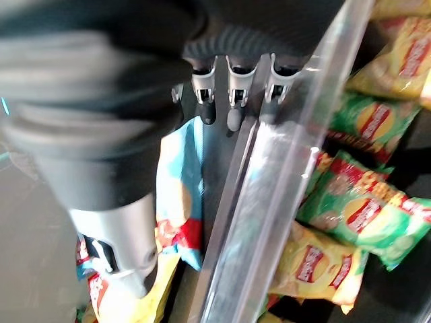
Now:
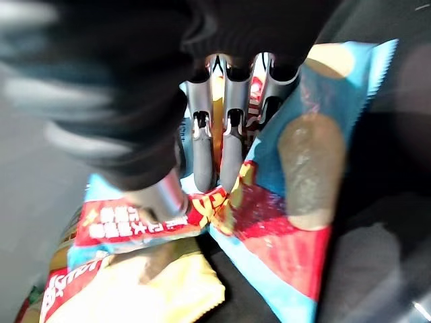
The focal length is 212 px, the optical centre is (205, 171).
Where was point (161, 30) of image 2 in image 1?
on the gripper
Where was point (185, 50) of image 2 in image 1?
on the gripper
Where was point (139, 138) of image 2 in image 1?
on the gripper
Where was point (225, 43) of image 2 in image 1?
on the gripper
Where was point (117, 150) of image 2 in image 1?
moved
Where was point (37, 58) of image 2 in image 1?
on the gripper
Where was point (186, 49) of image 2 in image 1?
on the gripper
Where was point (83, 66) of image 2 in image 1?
on the gripper
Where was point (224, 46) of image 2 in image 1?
on the gripper
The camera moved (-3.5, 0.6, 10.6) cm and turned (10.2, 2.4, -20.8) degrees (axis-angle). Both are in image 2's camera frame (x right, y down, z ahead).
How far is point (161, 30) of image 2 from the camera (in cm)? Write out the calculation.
Same point in image 1: it moves with the camera, so can't triangulate
Estimated depth: about 4.8 cm
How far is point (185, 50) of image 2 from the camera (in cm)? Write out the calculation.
Same point in image 1: it moves with the camera, so can't triangulate
Estimated depth: about 6.1 cm
